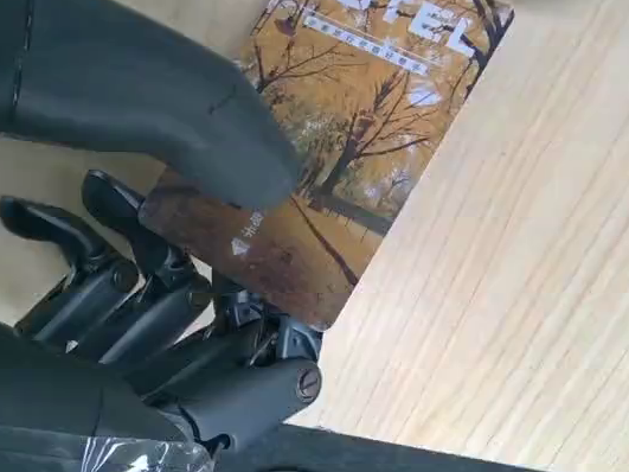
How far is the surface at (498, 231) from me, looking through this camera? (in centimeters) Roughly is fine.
15

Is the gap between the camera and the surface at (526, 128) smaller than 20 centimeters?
Yes.

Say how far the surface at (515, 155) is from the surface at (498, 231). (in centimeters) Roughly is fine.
2

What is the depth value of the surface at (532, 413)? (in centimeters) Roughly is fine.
18

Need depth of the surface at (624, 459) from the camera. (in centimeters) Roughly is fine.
20

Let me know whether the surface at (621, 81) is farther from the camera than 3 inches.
Yes.

